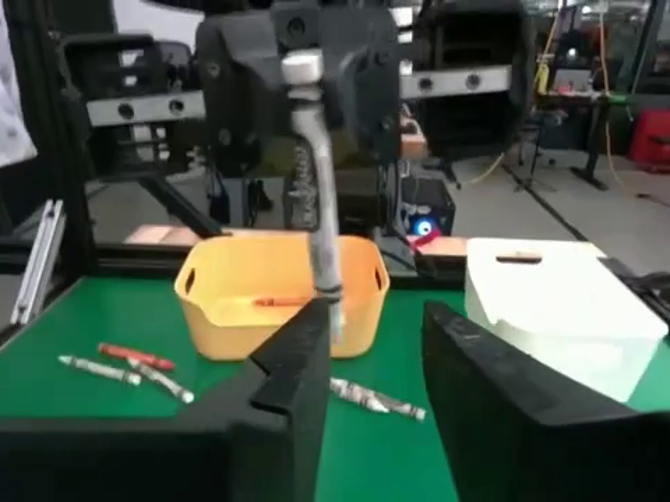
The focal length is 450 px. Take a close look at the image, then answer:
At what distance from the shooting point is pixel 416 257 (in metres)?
0.627

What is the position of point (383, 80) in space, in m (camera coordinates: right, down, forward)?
(0.018, -0.063, 0.166)

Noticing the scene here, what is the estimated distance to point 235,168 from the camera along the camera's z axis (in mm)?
173

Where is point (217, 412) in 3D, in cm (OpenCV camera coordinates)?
(-1.5, 2.1, 5.9)

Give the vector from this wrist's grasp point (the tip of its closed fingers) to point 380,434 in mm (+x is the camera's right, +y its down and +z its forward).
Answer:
(25, 133, 262)

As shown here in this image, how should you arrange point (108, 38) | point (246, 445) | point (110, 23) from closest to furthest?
point (246, 445) → point (108, 38) → point (110, 23)

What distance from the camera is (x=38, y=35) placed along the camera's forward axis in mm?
487

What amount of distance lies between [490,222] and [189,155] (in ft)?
10.333

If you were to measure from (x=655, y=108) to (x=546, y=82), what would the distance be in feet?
4.951

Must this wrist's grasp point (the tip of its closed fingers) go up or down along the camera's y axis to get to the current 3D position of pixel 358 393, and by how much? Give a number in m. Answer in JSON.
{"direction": "down", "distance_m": 0.110}

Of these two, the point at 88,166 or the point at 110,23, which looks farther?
the point at 110,23

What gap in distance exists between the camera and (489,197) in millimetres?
3640

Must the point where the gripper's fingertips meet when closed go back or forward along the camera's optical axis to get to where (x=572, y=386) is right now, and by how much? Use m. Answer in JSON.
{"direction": "back", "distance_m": 0.043}

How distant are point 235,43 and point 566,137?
4.985m

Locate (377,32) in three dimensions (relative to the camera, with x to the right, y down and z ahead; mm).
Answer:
(15, -78, 161)

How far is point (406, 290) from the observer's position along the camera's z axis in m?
0.590

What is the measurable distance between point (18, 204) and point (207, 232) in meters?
2.877

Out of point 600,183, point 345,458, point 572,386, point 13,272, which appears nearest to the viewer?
point 572,386

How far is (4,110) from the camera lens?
2.511 meters

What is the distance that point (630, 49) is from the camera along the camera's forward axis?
13.605ft

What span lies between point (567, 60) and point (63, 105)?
4.400 metres

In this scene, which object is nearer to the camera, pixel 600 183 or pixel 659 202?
pixel 659 202

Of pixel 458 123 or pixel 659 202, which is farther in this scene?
pixel 659 202

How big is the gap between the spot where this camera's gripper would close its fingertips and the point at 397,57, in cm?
10.5

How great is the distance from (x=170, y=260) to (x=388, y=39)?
21.07 inches

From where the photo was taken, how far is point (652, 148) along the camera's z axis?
167.11 inches

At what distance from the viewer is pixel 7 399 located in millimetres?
397
